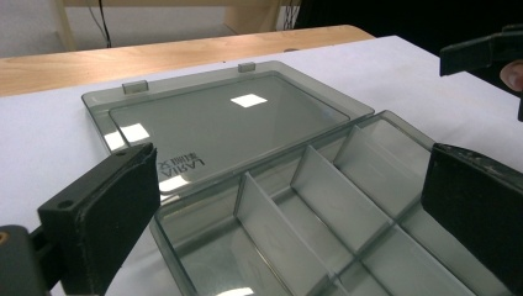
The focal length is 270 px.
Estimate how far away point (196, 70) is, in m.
0.285
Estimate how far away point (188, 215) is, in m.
0.161
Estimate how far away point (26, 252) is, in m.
0.048
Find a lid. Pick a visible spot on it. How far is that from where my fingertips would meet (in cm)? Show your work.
Where the fingertips would meet: at (285, 152), depth: about 11.2 cm
Lid: at (220, 117), depth: about 23.4 cm
Ahead = object depth - fingertip depth = 23.4 - 11.2 = 12.2 cm
Right of the fingertips: about -4.6 cm
Down from the fingertips: about -2.9 cm
Distance = sqrt(ahead^2 + right^2 + down^2) = sqrt(12.2^2 + (-4.6)^2 + (-2.9)^2) = 13.4 cm
